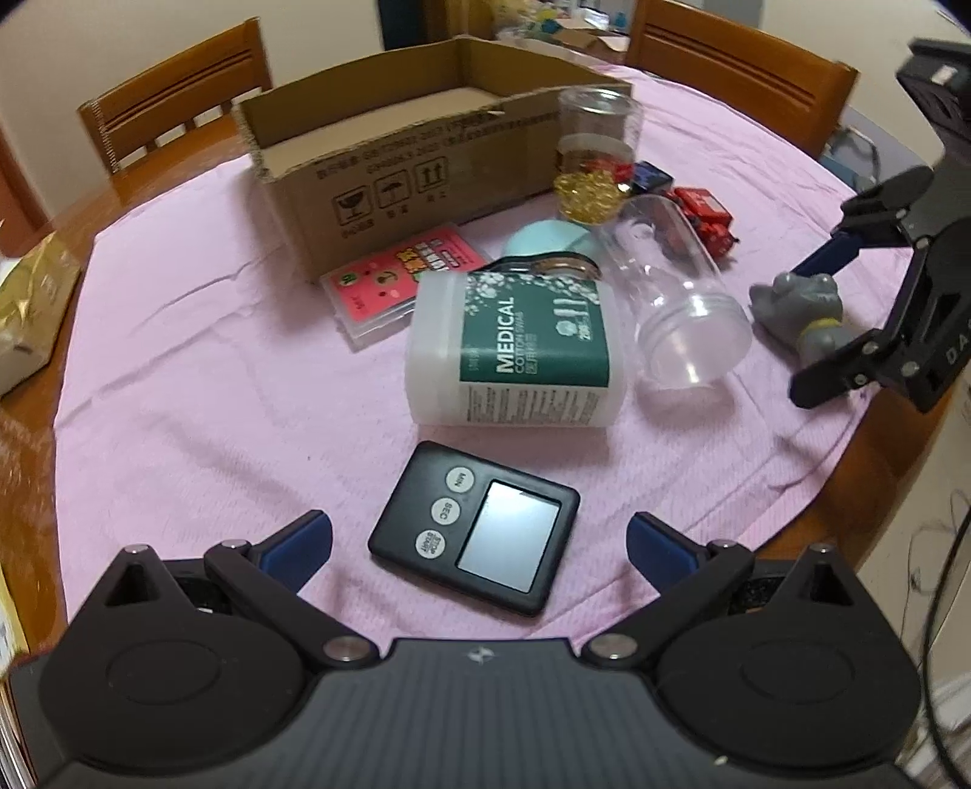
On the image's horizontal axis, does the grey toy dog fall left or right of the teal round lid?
Right
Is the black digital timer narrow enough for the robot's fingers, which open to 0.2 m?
Yes
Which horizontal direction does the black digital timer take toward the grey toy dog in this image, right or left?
Right
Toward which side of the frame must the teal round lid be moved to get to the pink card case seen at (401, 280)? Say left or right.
Left
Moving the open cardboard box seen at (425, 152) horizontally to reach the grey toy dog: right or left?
Right
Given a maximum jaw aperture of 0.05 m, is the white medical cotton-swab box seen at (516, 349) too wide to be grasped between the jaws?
Yes
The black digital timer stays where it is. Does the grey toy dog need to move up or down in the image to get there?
Down
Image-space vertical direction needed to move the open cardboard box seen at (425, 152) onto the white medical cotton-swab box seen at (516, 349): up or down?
Down
